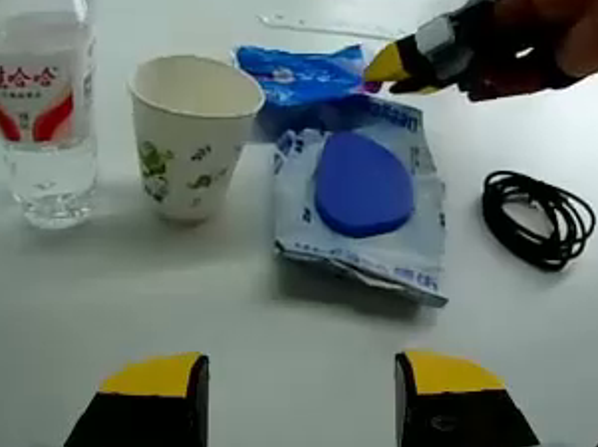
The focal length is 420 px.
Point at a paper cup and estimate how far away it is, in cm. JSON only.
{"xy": [173, 118], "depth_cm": 19.0}
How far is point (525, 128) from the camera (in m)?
0.51
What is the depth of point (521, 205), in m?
0.35
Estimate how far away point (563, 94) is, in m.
0.73
